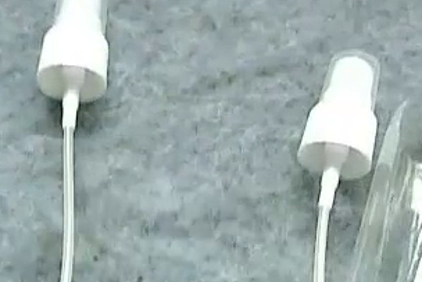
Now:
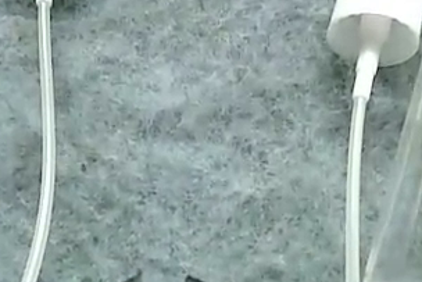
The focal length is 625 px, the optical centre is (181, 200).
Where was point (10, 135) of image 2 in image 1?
[35, 230]
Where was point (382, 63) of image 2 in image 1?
[343, 177]
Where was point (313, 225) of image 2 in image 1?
out of view
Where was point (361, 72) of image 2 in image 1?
[325, 187]
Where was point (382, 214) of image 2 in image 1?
out of view
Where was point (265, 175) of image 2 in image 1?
[247, 267]
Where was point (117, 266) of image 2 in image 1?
out of view
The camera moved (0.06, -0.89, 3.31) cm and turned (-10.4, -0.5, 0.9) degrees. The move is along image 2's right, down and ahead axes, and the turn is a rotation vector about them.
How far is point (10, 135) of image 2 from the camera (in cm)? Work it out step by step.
Same point in image 1: (35, 230)
Lens distortion: small
Corrected for the turn = (35, 230) rotated by (10.4, 0.5, -0.9) degrees = (39, 118)
Parallax in x = 39 - 10 = 29 px
Pixels from centre = 39 - 181 = -142 px
Depth = (focal length * move right - pixels from centre * move ahead) / parallax = (625 * 0.06 - (-142) * 3.31) / 29 = (37.5 - (-470.02)) / 29 = 507.52 / 29 = 17.5 cm
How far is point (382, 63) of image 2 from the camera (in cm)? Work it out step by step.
Same point in image 1: (343, 177)
Lens distortion: small
Corrected for the turn = (343, 177) rotated by (10.4, 0.5, -0.9) degrees = (352, 58)
Parallax in x = 352 - 382 = -30 px
Pixels from centre = 352 - 181 = 171 px
Depth = (focal length * move right - pixels from centre * move ahead) / parallax = (625 * 0.06 - 171 * 3.31) / (-30) = (37.5 - 566.01) / (-30) = -528.51 / (-30) = 17.6 cm
